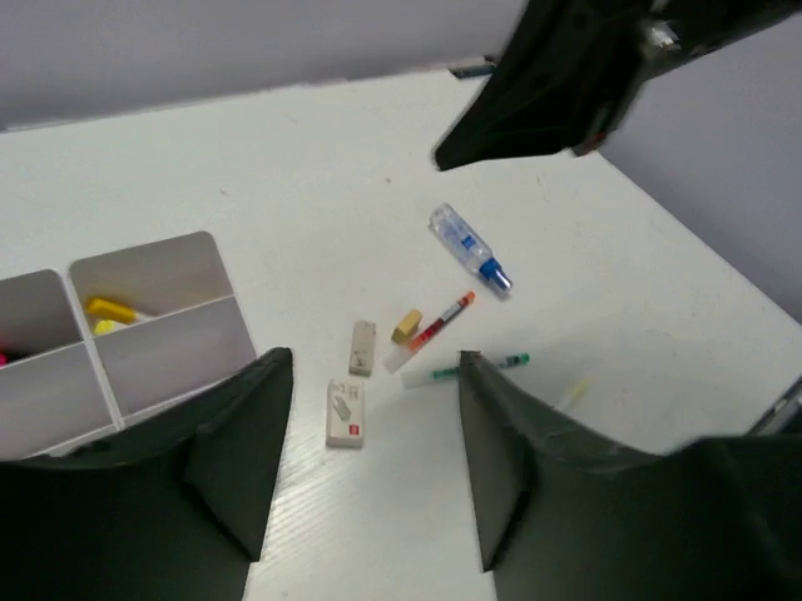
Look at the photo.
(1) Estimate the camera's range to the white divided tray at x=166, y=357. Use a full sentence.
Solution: From the lens, the white divided tray at x=166, y=357 is about 36.2 cm away.
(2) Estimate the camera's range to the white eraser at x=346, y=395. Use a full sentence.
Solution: From the lens, the white eraser at x=346, y=395 is about 43.1 cm away.
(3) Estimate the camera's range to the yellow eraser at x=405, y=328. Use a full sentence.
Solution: From the lens, the yellow eraser at x=405, y=328 is about 48.1 cm away.
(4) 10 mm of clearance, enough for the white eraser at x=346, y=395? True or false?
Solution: False.
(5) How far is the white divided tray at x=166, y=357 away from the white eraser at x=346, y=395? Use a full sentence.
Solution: The estimated distance from the white eraser at x=346, y=395 to the white divided tray at x=166, y=357 is 15.0 cm.
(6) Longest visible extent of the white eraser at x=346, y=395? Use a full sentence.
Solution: The longest measurement of the white eraser at x=346, y=395 is around 5.5 cm.
